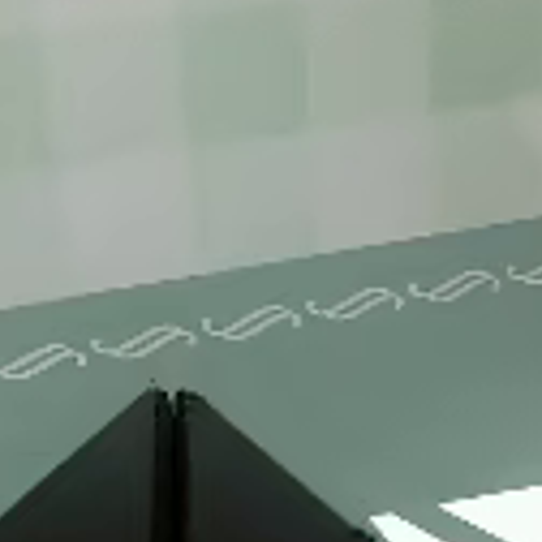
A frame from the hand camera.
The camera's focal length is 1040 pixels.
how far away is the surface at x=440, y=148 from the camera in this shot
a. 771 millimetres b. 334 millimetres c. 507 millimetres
b. 334 millimetres
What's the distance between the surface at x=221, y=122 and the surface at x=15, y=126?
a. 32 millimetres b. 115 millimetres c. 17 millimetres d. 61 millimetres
d. 61 millimetres
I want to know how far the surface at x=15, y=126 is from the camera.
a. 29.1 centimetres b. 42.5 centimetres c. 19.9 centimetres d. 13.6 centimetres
a. 29.1 centimetres
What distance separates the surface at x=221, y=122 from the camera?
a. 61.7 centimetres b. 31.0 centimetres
b. 31.0 centimetres
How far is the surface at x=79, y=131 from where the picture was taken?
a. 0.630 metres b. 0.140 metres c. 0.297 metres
c. 0.297 metres
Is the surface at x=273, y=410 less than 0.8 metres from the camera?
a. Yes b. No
a. Yes
